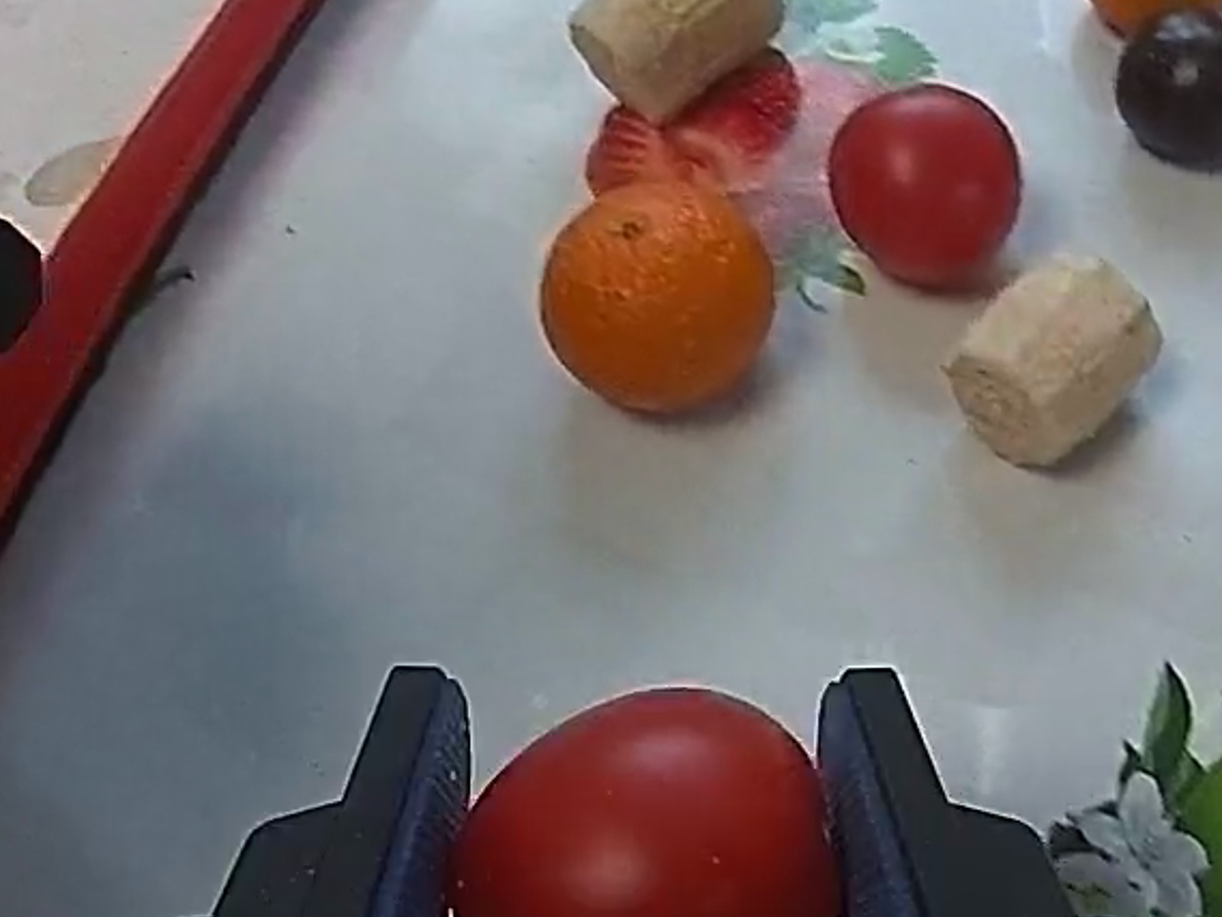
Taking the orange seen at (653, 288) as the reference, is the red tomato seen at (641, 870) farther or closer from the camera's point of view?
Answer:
closer
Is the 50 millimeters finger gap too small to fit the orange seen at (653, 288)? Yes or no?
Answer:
no
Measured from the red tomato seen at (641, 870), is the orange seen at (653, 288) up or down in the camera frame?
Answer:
up
